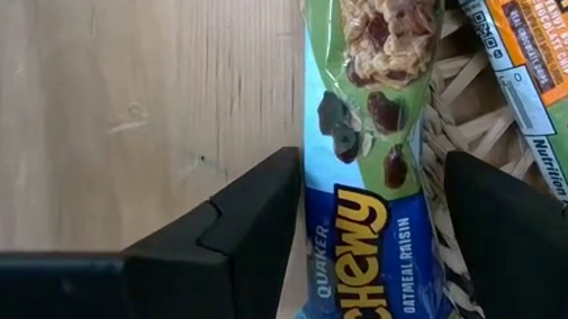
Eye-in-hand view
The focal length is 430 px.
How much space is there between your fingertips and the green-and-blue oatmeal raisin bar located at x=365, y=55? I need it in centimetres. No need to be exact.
4 centimetres
